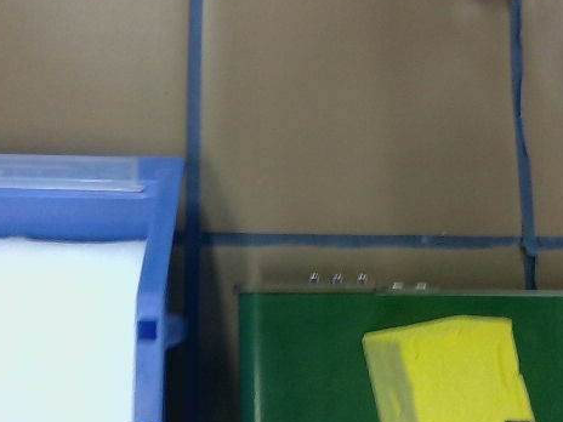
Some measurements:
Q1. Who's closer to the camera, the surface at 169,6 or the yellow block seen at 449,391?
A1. the yellow block seen at 449,391

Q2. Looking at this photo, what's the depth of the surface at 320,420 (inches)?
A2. 12.1 in

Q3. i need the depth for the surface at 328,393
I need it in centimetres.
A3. 31.1 cm

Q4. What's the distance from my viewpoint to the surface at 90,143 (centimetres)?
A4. 40.0 cm

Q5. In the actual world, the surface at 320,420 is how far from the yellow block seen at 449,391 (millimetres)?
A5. 73 mm

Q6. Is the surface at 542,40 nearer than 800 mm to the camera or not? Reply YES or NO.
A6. YES

